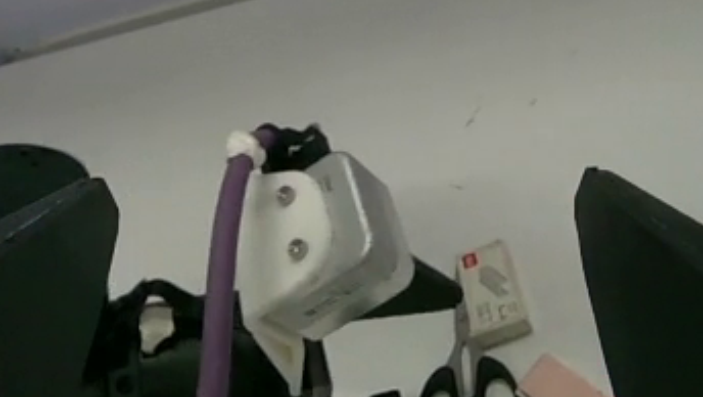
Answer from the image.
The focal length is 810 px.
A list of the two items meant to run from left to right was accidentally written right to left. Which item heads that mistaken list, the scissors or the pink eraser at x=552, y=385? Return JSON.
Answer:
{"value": "the pink eraser"}
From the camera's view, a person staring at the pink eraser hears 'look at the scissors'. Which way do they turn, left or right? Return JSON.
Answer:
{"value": "left"}
